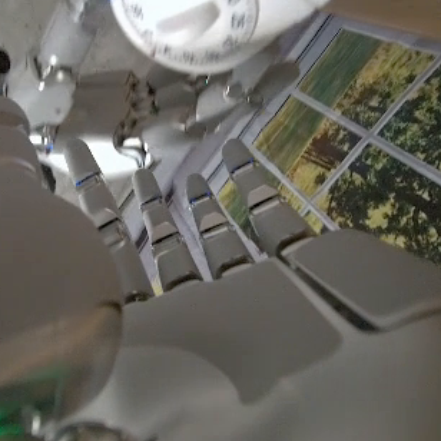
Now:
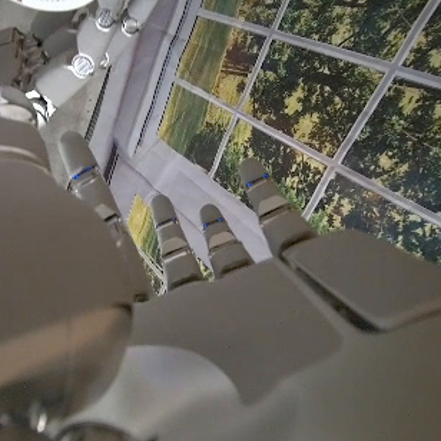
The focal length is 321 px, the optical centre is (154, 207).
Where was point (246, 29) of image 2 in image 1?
[341, 123]
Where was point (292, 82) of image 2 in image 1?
[381, 194]
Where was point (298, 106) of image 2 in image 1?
[382, 222]
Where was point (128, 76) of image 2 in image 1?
hidden
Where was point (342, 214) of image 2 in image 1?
hidden
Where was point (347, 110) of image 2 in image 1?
out of view
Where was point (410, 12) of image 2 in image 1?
out of view
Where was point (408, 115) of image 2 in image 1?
out of view
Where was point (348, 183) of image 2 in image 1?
hidden
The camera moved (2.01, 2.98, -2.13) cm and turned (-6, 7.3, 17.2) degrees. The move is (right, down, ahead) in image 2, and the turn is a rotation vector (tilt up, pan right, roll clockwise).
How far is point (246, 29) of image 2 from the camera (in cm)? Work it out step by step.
In image 1: (341, 123)
Lens distortion: small, but non-square pixels can throw off triangulation
Estimated depth: about 57.0 cm
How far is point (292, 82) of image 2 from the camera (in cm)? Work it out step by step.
In image 1: (381, 194)
Lens distortion: small, but non-square pixels can throw off triangulation
Estimated depth: about 50.7 cm
